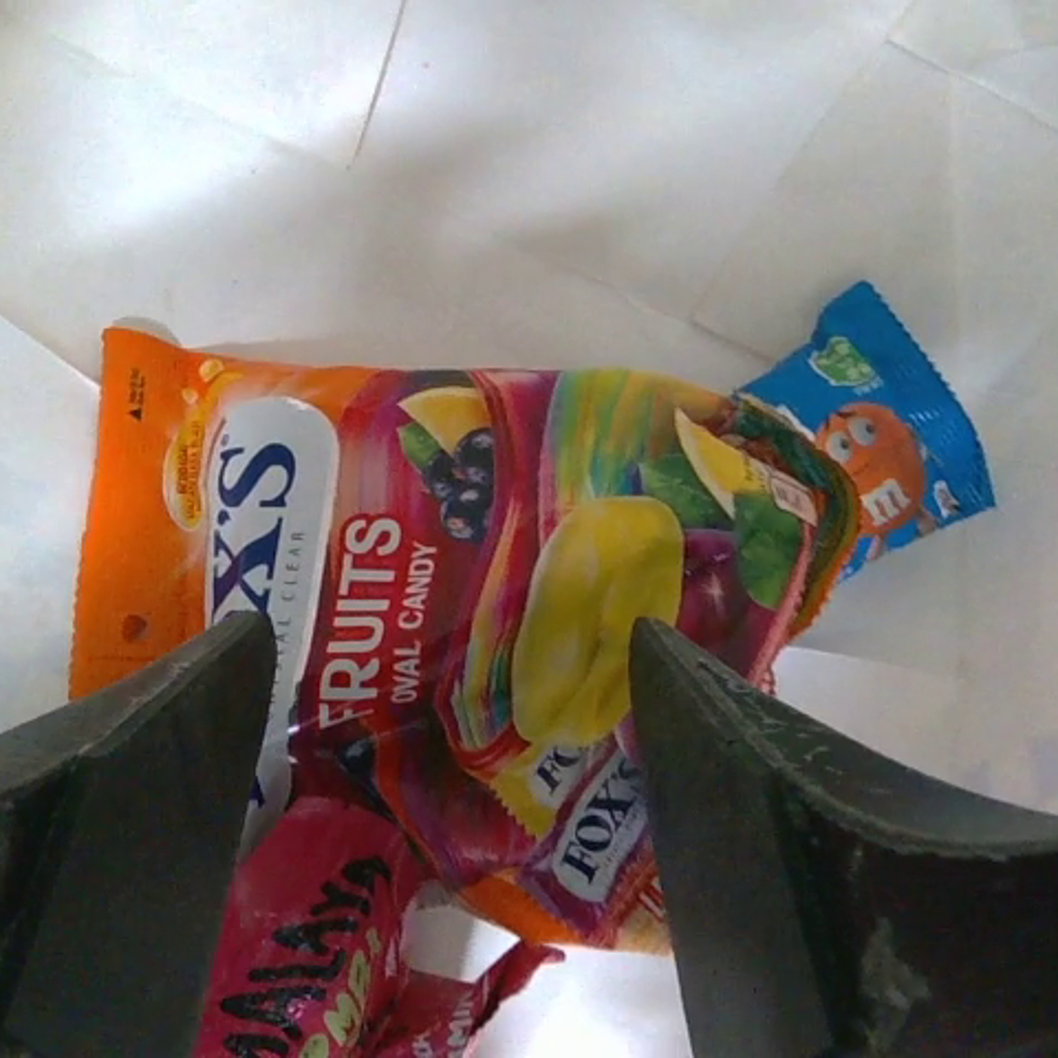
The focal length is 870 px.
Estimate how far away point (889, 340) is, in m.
0.22
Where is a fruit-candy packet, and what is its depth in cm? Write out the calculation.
Pixel: (862, 386)
Opposite edges: (815, 330), (927, 533)
Apparent size = √((927 − 815)² + (533 − 330)²) = 232 px
True size ≈ 6.0 cm
Depth = focal length × true size ÷ apparent size = 870 × 6.0 ÷ 232 = 22.5 cm
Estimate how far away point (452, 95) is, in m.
0.22
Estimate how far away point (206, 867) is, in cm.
11.6
